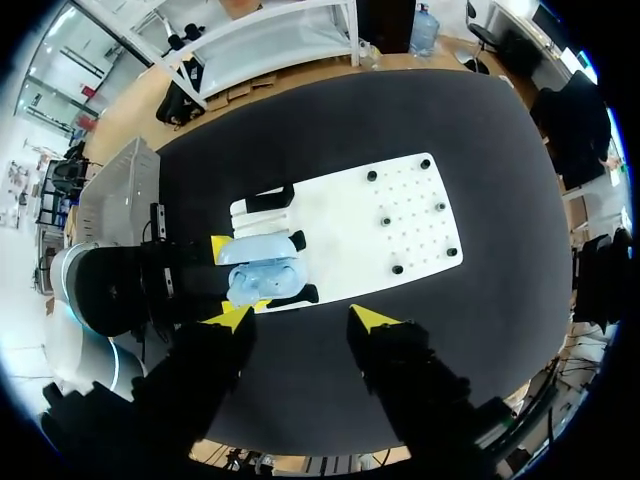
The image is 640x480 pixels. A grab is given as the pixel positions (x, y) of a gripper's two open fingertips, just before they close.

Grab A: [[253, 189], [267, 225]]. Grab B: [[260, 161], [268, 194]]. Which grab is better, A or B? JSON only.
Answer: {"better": "A", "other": "finger_hits_object"}

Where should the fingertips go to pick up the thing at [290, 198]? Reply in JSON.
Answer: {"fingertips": [[271, 188], [277, 218]]}

